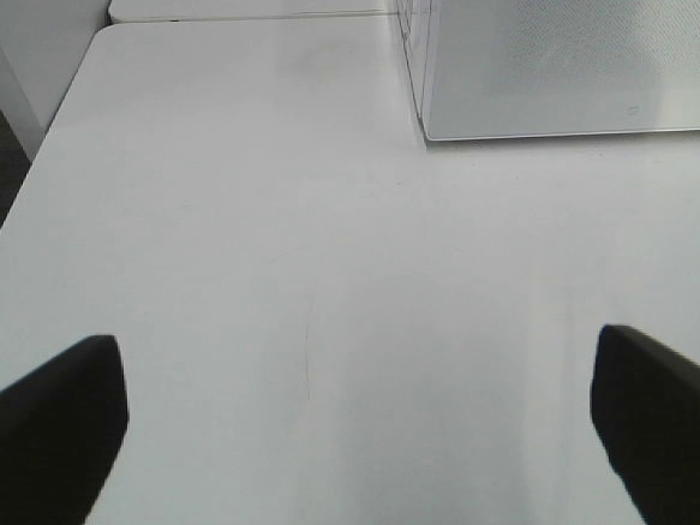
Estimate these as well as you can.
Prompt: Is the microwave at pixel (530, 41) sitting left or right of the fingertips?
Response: right

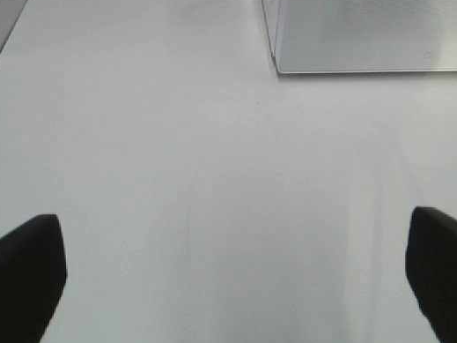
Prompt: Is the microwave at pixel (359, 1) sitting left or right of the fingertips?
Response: right

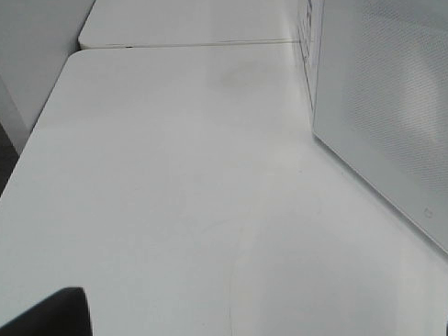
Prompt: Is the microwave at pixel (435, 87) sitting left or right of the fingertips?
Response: right

